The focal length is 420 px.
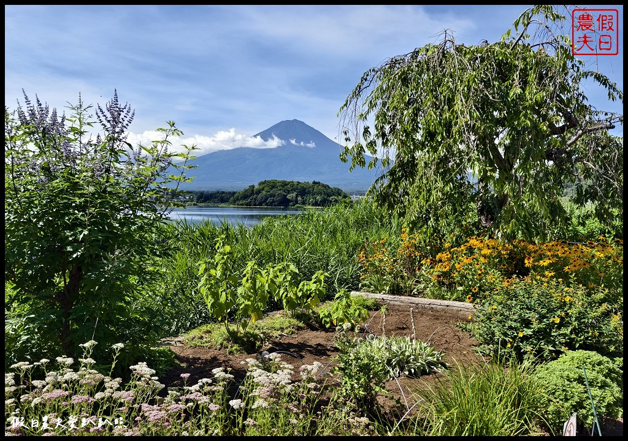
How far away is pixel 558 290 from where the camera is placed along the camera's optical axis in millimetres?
3742

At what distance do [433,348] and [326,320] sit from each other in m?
1.08

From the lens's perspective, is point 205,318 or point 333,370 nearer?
point 333,370

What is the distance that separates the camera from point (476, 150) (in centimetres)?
491

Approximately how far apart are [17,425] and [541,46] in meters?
6.13

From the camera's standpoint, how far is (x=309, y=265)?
19.3 ft

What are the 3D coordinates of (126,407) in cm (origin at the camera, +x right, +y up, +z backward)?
(-93, -93, -208)

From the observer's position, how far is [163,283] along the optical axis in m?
4.46

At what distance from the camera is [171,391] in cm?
224

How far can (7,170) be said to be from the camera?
8.51ft

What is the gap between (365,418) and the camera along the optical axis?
2291 millimetres

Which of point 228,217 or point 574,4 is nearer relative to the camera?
point 574,4

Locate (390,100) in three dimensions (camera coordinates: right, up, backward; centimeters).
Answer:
(108, 168, -589)

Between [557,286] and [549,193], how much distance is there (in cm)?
157

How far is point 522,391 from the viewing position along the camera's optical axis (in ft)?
8.49

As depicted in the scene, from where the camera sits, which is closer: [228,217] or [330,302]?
[330,302]

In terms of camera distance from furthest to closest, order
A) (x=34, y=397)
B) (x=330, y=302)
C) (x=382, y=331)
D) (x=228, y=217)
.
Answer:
(x=228, y=217), (x=330, y=302), (x=382, y=331), (x=34, y=397)

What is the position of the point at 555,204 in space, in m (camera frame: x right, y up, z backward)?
(3.01, 0.19, -5.25)

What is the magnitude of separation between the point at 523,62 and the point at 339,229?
3.69 m

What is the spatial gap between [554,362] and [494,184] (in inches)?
97.7

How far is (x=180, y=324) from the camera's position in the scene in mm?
4520

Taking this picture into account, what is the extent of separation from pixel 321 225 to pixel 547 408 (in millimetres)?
5312

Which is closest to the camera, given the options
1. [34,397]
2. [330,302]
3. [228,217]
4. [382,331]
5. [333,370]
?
[34,397]
